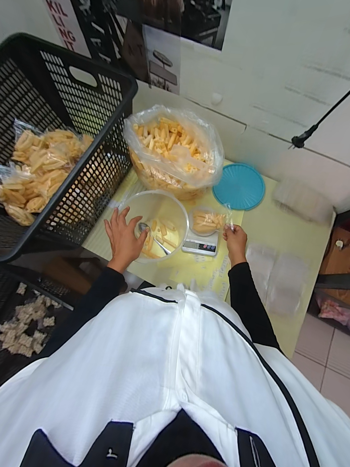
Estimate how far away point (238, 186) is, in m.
0.75
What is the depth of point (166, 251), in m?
0.68
